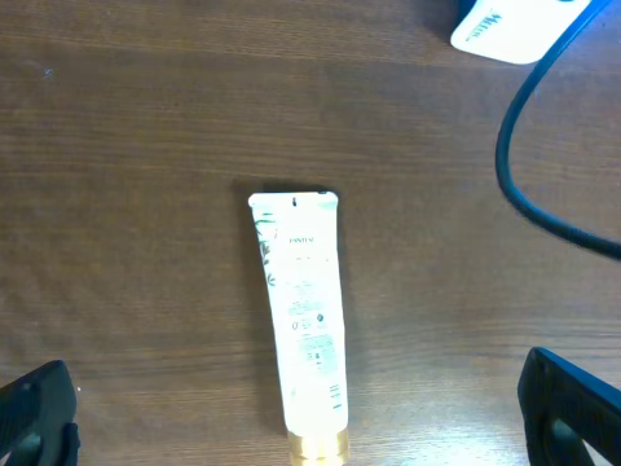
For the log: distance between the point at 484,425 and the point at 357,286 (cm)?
17.5 cm
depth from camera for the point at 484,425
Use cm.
38.9 cm
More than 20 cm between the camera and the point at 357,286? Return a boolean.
True
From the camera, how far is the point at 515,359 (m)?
0.396 m
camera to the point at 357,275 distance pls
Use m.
0.370 m
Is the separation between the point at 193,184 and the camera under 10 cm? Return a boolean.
False
